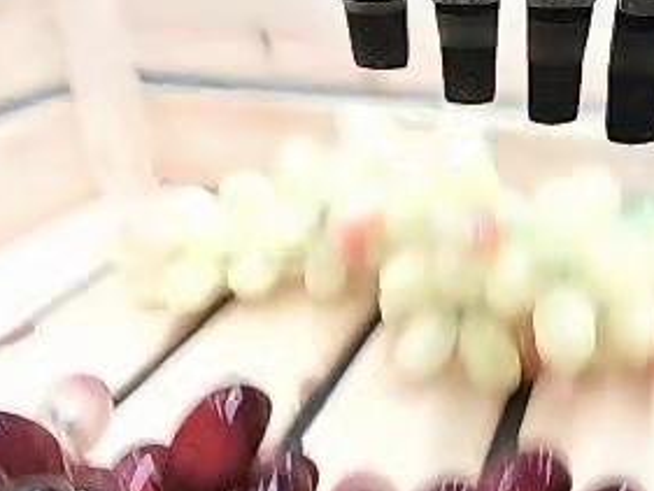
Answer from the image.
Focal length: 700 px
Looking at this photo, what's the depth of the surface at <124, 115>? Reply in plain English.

The distance from the camera to the surface at <124, 115> is 423 millimetres.

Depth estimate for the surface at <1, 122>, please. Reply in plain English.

The estimated depth of the surface at <1, 122> from the camera is 389 millimetres.

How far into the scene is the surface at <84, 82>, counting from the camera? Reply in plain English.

The z-distance from the camera to the surface at <84, 82> is 413 millimetres.

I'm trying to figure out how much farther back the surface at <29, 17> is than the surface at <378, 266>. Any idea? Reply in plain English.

The depth gap between the surface at <378, 266> and the farther surface at <29, 17> is 119 millimetres.

